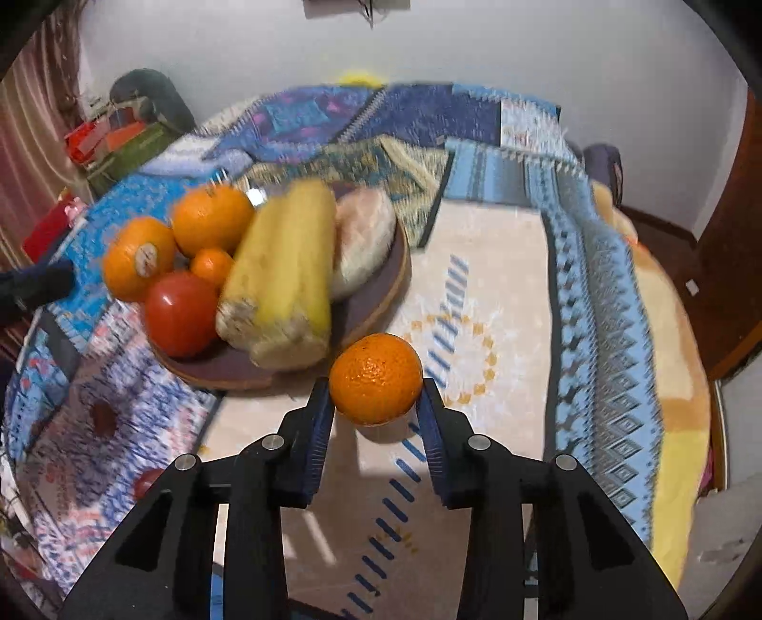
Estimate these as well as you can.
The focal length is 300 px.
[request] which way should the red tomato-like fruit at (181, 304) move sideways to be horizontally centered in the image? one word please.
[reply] right
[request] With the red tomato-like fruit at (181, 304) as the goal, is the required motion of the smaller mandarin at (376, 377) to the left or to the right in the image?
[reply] left
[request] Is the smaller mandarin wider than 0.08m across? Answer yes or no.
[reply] no
